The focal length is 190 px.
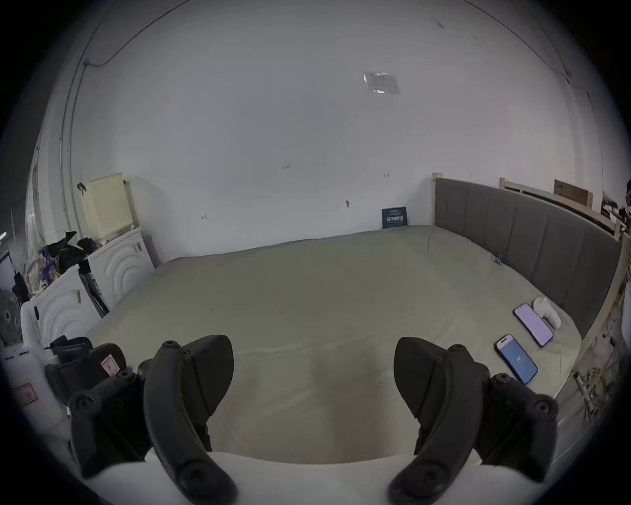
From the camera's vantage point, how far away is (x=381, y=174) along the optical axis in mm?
1048

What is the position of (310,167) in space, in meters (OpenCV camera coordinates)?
(-0.029, -0.501, 1.038)

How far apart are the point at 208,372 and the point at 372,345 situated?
0.41 meters

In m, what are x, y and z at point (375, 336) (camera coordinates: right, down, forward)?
(0.148, 0.207, 0.419)

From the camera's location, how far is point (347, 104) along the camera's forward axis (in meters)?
0.88

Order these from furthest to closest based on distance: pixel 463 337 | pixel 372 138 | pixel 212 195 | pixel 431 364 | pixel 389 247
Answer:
pixel 212 195 > pixel 372 138 > pixel 389 247 > pixel 463 337 > pixel 431 364

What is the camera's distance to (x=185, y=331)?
1.628 feet

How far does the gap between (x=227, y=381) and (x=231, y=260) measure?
3.402 ft

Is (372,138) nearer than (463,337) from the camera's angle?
No

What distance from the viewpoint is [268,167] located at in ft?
3.38

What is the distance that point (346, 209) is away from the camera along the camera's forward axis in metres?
1.13

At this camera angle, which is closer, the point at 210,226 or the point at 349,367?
the point at 349,367

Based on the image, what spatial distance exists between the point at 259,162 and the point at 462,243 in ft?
3.88

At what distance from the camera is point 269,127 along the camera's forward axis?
0.94 meters

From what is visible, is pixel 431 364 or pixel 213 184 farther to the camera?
pixel 213 184

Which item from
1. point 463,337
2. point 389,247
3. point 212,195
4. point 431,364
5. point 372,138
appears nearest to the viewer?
point 431,364

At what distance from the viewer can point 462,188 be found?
2.425 ft

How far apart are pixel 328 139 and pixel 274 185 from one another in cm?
42.9

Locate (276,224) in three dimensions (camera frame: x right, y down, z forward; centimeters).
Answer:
(-24.5, -17.7, 115.8)

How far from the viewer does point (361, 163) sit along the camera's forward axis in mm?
1027

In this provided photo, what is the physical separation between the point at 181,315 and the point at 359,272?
713 millimetres

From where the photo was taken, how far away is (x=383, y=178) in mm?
1057

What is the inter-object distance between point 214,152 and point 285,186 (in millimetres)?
527
